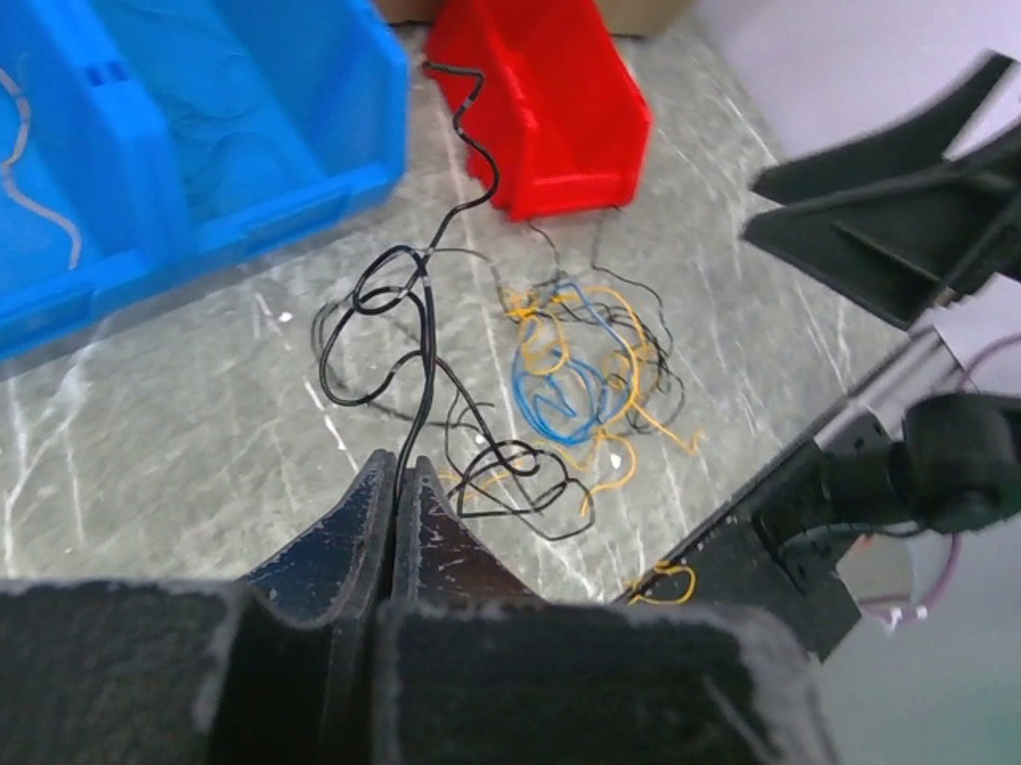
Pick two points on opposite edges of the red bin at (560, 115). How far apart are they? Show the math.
Physical size ≈ 12.9 cm
Edge pixels: (467, 133), (623, 63)
Size in the image = √((623 − 467)² + (133 − 63)²) = 171 px
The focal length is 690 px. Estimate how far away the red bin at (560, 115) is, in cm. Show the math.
Distance = focal length × physical size ÷ size in the image = 690 × 12.9 ÷ 171 = 52.1 cm
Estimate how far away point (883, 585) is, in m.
0.550
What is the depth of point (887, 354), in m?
0.672
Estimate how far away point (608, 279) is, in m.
0.540
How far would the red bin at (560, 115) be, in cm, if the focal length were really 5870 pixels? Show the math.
Distance = focal length × physical size ÷ size in the image = 5870 × 12.9 ÷ 171 = 442.8 cm
